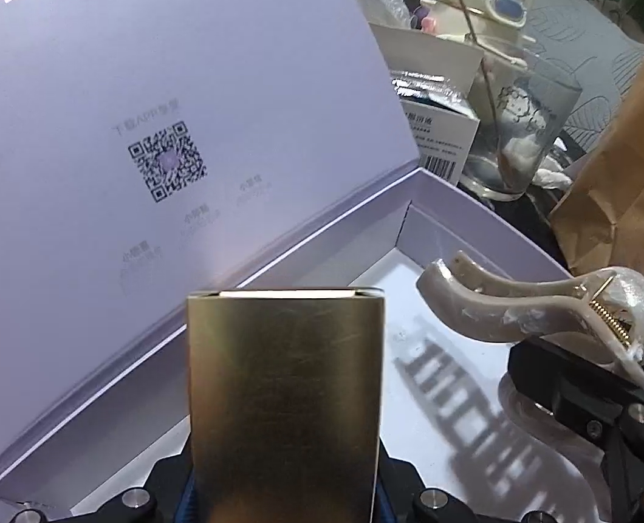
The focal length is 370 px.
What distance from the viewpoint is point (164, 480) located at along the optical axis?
0.07 meters

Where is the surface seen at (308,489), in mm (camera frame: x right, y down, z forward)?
(-2, 51, 72)

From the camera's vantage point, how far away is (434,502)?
0.225 ft

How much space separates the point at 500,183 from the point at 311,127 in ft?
0.64

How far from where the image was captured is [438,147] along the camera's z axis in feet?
0.70

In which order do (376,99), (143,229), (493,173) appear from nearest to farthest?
(143,229), (376,99), (493,173)

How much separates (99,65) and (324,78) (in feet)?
0.26

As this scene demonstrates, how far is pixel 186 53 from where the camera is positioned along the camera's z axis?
0.316ft

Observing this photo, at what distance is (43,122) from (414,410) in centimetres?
17.0

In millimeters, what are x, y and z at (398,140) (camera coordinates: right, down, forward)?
(35, -55, 160)

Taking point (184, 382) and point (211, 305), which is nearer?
point (211, 305)

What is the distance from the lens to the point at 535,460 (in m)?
0.14

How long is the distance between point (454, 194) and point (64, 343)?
0.16 meters

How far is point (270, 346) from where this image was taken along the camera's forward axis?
0.248ft

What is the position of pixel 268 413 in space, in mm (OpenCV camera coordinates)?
(-11, 32, 74)

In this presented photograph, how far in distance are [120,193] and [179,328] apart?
44 millimetres

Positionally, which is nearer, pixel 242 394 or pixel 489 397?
pixel 242 394

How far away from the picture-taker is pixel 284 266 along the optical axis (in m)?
0.13

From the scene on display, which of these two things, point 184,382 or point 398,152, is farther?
point 398,152

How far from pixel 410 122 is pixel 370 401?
0.17m

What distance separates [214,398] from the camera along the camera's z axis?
0.07 metres

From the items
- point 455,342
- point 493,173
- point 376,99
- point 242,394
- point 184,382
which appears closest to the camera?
point 242,394

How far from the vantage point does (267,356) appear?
0.07m
